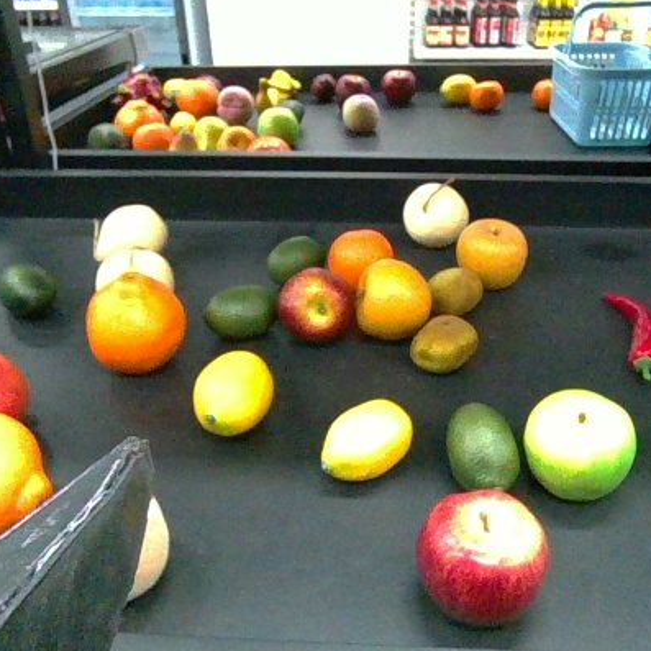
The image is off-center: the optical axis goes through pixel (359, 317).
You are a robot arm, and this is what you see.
Input: Along the camera axes (x right, y down, z forward), how far is the avocado from the camera in each direction? Give signed values in cm.
Output: [9.8, 10.4, 52.4]
